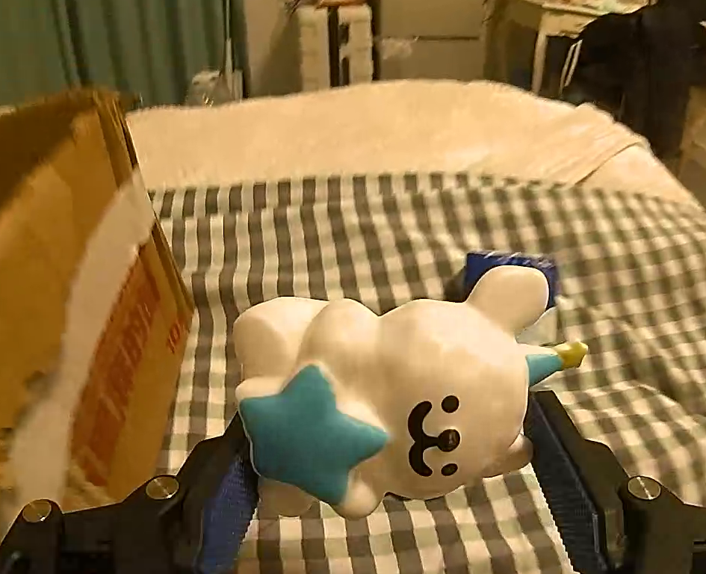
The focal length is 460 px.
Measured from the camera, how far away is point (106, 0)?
61.33 inches

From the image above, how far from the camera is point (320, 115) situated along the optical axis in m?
0.459

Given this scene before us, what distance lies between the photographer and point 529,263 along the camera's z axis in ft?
0.753

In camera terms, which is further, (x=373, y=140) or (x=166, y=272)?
(x=373, y=140)

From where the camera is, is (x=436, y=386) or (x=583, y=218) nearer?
(x=436, y=386)

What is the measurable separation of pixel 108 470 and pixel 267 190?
9.16 inches

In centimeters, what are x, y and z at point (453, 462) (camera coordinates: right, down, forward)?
(2.0, 3.6, 8.7)

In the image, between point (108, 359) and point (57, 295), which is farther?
point (108, 359)

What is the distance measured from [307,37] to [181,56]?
74.4cm

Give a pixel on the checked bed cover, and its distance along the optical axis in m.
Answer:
[681, 307], 0.244 m

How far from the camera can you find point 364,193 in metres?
0.319

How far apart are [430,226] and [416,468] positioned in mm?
221

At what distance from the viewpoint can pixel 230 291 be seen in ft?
0.891

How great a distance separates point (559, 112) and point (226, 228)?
0.378 meters

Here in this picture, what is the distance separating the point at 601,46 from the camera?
47.89 inches

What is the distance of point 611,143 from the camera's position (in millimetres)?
410

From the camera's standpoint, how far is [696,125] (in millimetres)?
1123

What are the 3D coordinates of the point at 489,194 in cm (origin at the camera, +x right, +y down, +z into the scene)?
(9.1, -6.2, 29.6)
